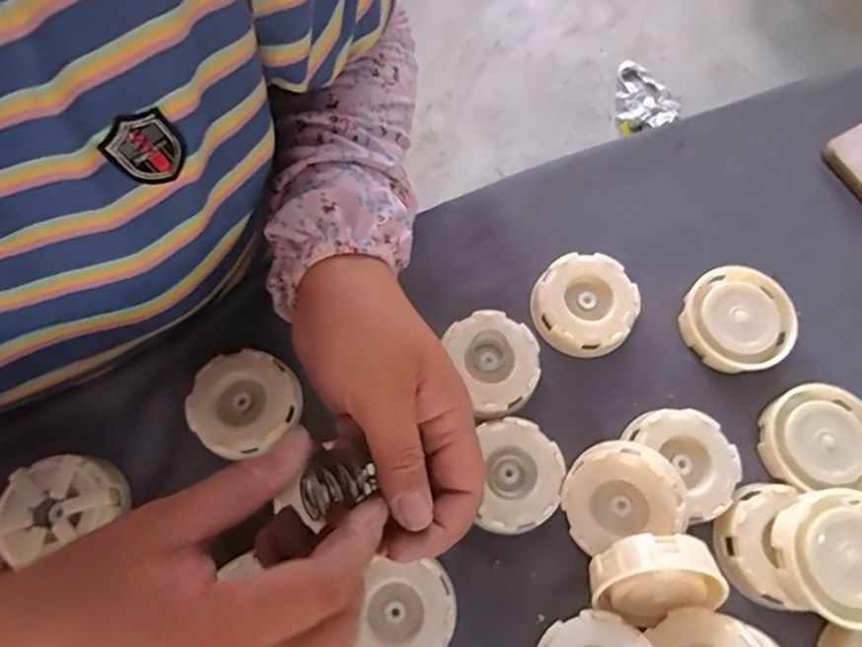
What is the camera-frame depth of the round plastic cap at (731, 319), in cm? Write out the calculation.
Edges: (678, 319), (798, 319)
Real size across the view ≈ 7.9 cm
Size in pixels = 798 - 678 = 120 px
Focal length ≈ 570 px
Distance from the camera = focal length * real size / size in pixels = 570 * 7.9 / 120 = 37.5 cm
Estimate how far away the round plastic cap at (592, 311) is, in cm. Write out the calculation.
Edges: (529, 305), (641, 305)
Real size across the view ≈ 7.3 cm
Size in pixels = 641 - 529 = 112 px
Distance from the camera = focal length * real size / size in pixels = 570 * 7.3 / 112 = 37.2 cm
